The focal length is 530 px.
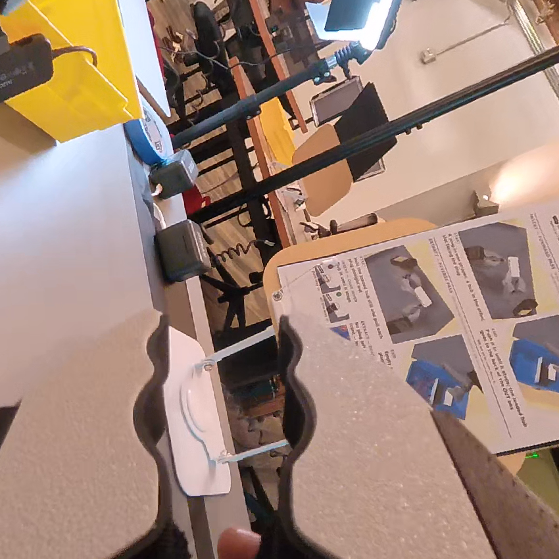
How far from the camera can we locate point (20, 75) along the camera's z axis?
0.43 metres

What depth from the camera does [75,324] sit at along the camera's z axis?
49.5cm

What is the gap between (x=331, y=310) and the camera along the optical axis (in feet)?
2.17

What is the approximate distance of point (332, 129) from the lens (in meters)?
2.31

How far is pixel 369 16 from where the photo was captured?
36.70 inches

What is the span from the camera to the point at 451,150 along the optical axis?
5350mm

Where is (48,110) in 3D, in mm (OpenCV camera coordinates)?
(-232, -163, 529)

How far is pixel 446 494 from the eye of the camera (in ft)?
0.25

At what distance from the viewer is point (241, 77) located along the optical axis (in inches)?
95.86

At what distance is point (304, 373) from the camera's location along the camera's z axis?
0.10m
